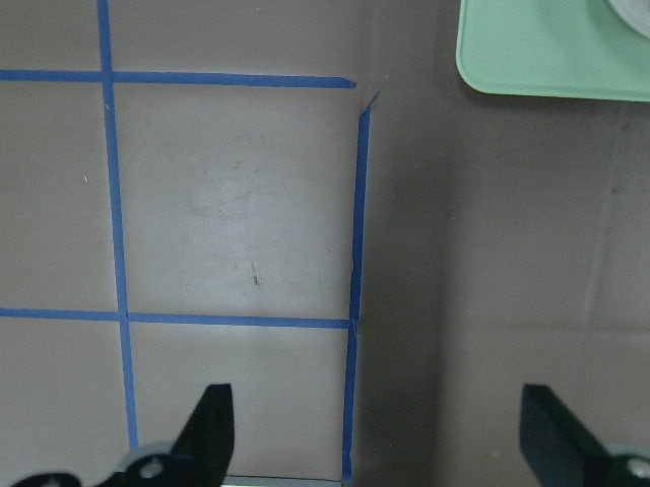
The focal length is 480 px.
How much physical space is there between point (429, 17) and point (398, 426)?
0.421m

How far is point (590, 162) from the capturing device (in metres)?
0.456

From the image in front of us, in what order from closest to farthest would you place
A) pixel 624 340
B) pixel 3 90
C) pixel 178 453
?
pixel 178 453 → pixel 3 90 → pixel 624 340

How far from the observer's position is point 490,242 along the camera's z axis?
1.567 ft

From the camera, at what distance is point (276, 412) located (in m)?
0.528

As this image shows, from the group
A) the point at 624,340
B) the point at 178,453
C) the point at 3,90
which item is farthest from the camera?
the point at 624,340

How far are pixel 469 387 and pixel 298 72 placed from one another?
37.1 centimetres

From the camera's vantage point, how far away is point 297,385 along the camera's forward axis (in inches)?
20.43

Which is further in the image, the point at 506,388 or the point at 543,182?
the point at 506,388

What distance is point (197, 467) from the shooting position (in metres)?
0.099

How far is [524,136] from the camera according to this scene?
452 mm

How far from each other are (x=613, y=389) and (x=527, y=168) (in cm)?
26.4

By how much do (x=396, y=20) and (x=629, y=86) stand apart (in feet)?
0.735

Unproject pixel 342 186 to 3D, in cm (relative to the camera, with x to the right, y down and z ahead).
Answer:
(0.9, -5.5, 46.6)

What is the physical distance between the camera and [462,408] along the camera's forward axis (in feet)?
1.715

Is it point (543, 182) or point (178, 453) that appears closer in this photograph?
point (178, 453)

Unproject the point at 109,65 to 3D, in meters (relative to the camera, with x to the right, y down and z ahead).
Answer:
(-0.209, -0.165, 0.441)

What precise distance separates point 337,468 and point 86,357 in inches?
12.00

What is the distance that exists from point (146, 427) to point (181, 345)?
0.368 feet

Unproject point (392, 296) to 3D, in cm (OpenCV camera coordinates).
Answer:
(6.1, 5.6, 49.3)

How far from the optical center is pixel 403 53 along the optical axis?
0.436m

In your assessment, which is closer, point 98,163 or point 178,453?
point 178,453

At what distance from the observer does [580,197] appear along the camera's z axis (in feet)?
1.523
